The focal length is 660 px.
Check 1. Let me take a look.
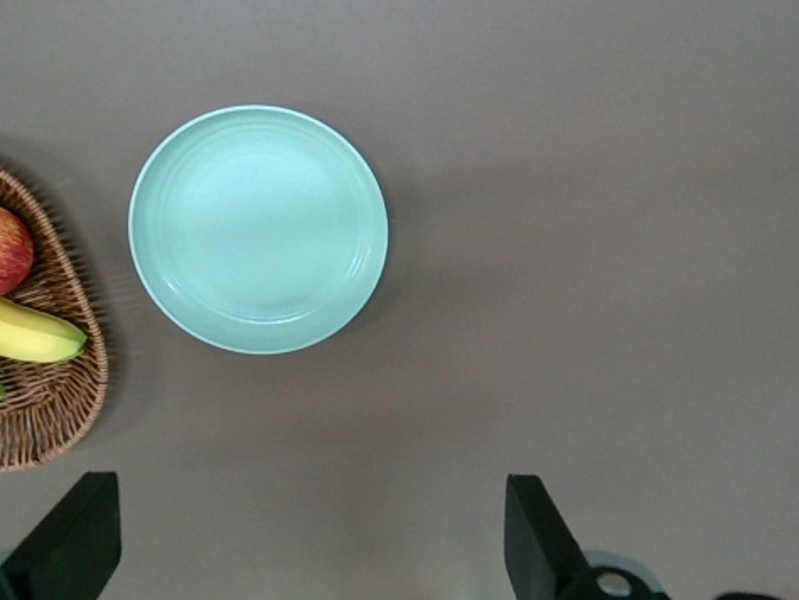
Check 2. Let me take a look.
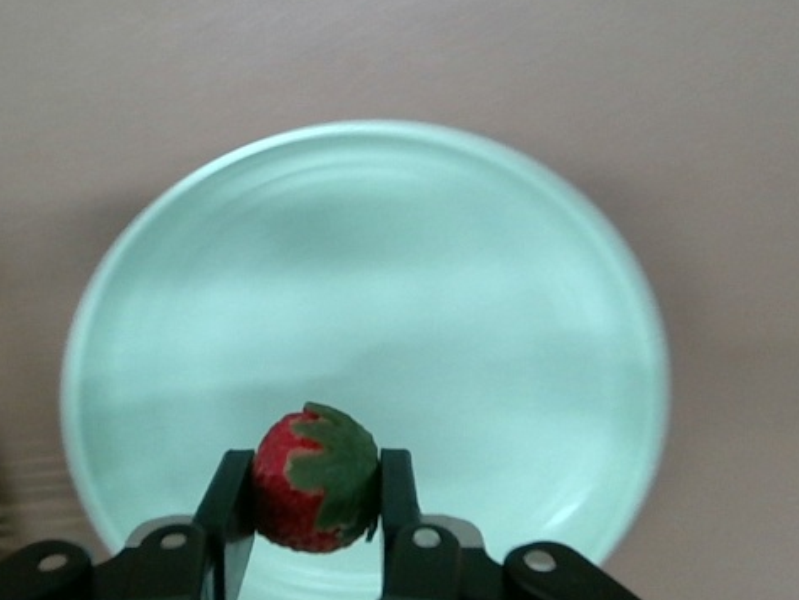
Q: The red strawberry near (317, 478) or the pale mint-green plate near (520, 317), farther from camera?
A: The pale mint-green plate
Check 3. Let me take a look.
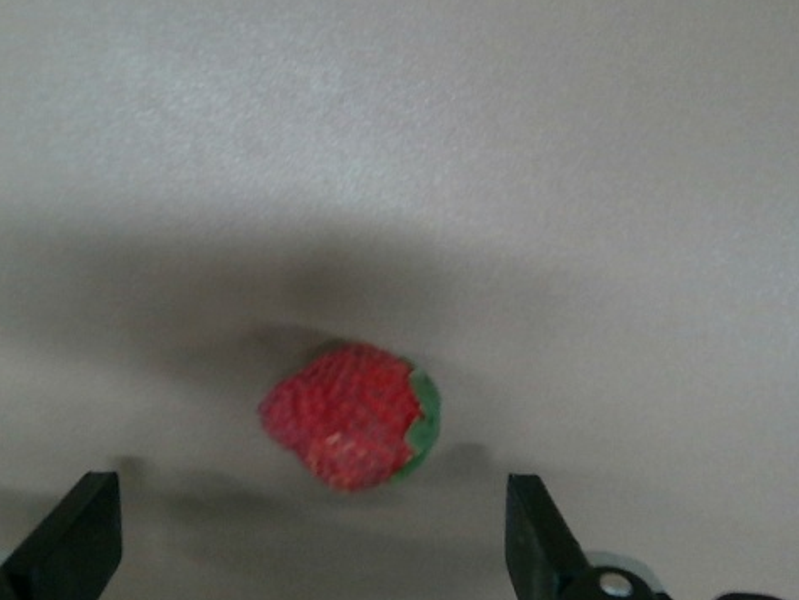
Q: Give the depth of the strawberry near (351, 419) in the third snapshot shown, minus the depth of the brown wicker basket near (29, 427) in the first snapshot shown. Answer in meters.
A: -0.406 metres
